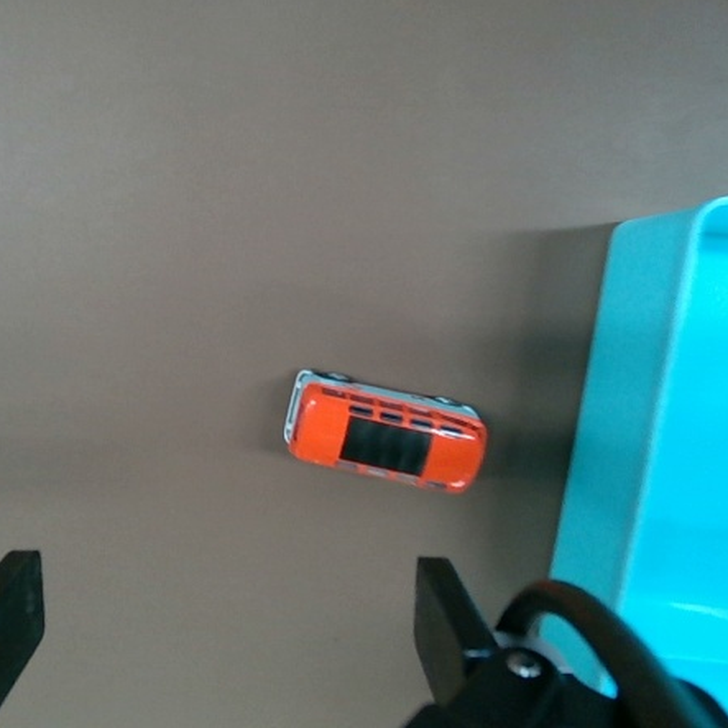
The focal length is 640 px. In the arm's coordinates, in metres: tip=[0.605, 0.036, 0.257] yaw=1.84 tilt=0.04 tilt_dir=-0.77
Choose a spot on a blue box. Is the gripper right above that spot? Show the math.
Blue box: pixel (677, 523)
Where the gripper would land: (269, 372)
Gap right in the picture ≈ 0.281 m
Gap up in the picture ≈ -0.110 m
Picture right, in the arm's axes = (cos(yaw), sin(yaw)) = (cos(1.84), sin(1.84)) = (-0.266, 0.964)
Picture up, in the arm's axes = (-sin(yaw), cos(yaw)) = (-0.964, -0.266)
Move = gap right · picture right + gap up · picture up = 0.281 · (-0.266, 0.964) + (-0.110) · (-0.964, -0.266) = (0.031, 0.300) m
New position = tip + move = (0.605, 0.036) + (0.031, 0.300) = (0.636, 0.336) m
Length of the move = √(0.031² + 0.300²) = 0.302 m
Lined up (within 0.02 m)? 0.302 ≥ 0.02, so no
